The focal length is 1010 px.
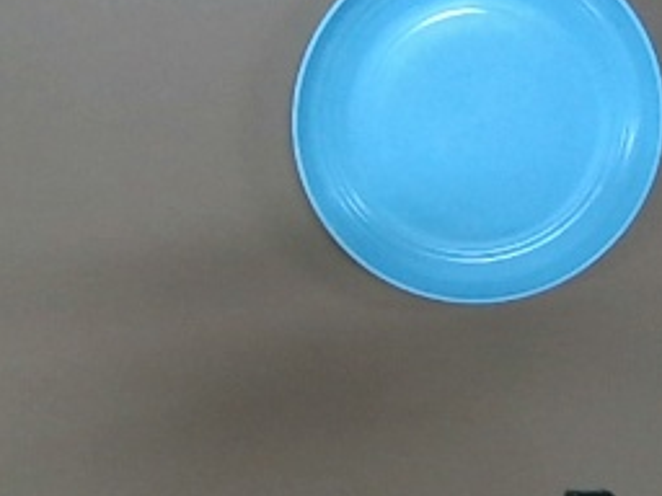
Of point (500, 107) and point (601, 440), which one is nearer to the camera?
point (500, 107)

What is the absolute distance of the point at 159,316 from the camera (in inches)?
22.61

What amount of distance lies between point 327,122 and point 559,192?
0.134 metres

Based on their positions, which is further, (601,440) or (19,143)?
(601,440)

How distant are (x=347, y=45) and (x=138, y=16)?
0.115m

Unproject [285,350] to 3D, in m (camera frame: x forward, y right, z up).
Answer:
(0.580, -0.026, -0.057)

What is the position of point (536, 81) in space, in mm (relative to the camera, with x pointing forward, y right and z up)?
(538, 112, 91)

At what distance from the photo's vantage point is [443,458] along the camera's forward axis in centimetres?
59.6

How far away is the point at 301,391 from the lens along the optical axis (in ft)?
1.922

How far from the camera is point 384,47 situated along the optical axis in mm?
531

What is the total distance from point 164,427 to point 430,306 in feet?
0.551

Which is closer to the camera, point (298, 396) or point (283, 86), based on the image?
point (283, 86)

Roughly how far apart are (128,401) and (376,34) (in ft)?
0.826

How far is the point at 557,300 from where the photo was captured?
0.575 meters

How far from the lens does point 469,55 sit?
0.533 m

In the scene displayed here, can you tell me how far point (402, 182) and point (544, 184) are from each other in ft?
0.257

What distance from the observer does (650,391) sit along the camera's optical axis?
58.8 centimetres

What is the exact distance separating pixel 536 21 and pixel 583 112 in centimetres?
5.6

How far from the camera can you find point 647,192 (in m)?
0.560

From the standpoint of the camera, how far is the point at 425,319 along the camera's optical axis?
0.576m

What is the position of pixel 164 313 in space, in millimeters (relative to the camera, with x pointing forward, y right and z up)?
(574, -94, -36)
